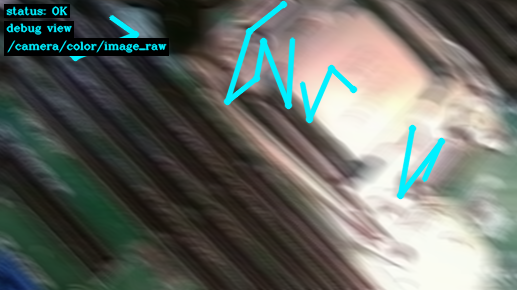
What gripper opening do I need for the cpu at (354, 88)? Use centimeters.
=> The breadth of the cpu at (354, 88) is about 4 centimetres.
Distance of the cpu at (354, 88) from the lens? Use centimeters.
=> The z-distance from the camera to the cpu at (354, 88) is 18 centimetres.
